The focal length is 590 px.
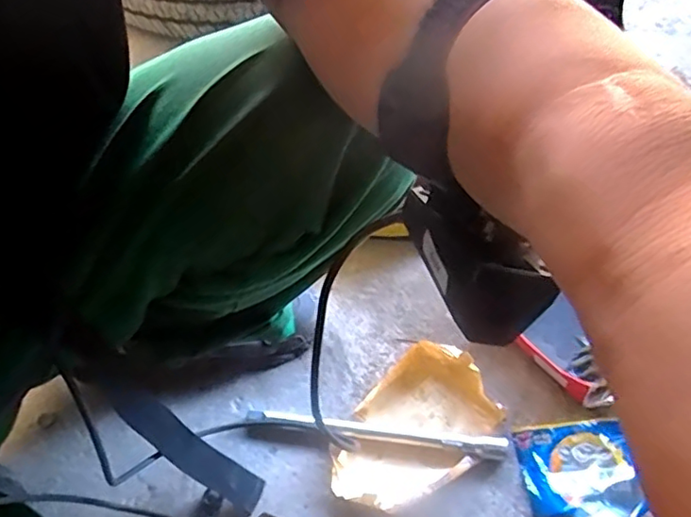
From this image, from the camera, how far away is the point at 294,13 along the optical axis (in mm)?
250

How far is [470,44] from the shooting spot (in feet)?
0.499

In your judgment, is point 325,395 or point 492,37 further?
point 325,395

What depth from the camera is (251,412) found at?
58.4 centimetres

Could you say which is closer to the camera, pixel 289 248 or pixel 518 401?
pixel 289 248

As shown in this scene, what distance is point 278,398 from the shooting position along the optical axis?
0.600m

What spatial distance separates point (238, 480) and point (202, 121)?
34.9 cm

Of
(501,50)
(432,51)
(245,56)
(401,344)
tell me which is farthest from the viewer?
(401,344)

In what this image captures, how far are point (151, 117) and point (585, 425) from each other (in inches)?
18.63

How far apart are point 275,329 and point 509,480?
262 millimetres

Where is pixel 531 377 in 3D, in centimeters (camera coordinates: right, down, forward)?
(19.3, 12.3, 60.7)

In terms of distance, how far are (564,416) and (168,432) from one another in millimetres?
370

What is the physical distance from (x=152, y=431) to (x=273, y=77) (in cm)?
30.7

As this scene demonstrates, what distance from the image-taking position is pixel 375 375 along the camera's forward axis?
23.94 inches

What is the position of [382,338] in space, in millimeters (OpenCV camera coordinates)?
(40, 86, 632)

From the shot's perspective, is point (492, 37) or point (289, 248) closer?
point (492, 37)

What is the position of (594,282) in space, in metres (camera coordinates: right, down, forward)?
(0.042, 0.004, 0.099)

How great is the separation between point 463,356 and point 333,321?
0.146m

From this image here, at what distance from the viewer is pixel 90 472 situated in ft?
1.855

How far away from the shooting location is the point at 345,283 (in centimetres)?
67.3

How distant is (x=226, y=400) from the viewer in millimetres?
600

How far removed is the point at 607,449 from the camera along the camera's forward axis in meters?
0.546

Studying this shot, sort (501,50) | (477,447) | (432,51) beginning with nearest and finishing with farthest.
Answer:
(501,50)
(432,51)
(477,447)
